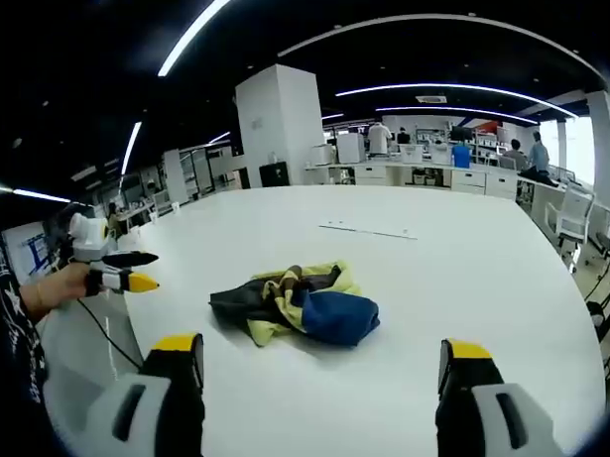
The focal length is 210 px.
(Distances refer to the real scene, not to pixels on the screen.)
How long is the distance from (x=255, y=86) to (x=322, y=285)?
3456 mm

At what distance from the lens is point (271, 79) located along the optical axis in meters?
2.521

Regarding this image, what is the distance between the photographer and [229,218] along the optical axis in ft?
3.053

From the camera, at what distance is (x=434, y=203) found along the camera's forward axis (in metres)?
0.696

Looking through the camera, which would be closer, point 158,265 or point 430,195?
point 158,265

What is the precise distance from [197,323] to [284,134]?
113.58 inches

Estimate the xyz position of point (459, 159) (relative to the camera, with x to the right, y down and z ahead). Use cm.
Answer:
(167.8, -80.5, 174.9)

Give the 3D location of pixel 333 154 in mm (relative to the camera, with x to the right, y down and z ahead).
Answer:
(378, -1013, 2691)

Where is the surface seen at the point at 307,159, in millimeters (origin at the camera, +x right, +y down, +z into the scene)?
(38, -1071, 3098)

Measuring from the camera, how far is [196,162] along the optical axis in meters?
5.614

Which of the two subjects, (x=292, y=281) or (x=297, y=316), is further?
(x=292, y=281)

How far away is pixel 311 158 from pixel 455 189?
6.240 feet

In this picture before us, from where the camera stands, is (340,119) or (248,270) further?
(340,119)

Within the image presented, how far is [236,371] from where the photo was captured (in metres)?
0.207

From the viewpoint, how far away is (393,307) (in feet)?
0.897

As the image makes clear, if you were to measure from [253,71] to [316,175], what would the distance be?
2177 mm

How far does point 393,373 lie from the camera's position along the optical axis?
0.175m

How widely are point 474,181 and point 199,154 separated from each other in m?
6.687

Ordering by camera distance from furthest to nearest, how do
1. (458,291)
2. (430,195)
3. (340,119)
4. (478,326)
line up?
(340,119)
(430,195)
(458,291)
(478,326)

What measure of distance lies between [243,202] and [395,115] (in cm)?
637.9

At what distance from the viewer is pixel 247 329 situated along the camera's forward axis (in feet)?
0.917

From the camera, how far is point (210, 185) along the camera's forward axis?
6.058 meters

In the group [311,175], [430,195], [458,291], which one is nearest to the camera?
[458,291]
